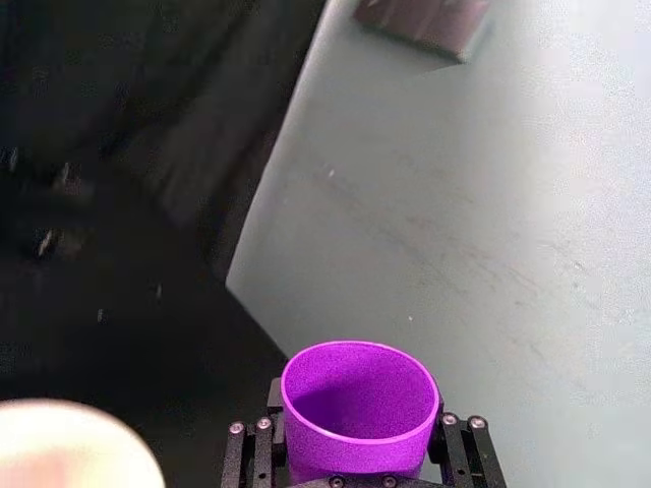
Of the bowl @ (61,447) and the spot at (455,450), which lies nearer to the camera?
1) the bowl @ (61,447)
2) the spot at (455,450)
2)
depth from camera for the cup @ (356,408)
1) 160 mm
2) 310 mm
1)
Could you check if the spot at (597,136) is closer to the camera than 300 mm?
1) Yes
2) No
2)
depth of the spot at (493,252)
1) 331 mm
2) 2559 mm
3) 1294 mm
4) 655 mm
4)
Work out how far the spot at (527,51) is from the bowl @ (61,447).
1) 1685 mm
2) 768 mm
2)
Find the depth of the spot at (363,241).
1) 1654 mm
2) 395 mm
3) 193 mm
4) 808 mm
4)
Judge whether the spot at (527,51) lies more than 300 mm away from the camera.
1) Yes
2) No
1)
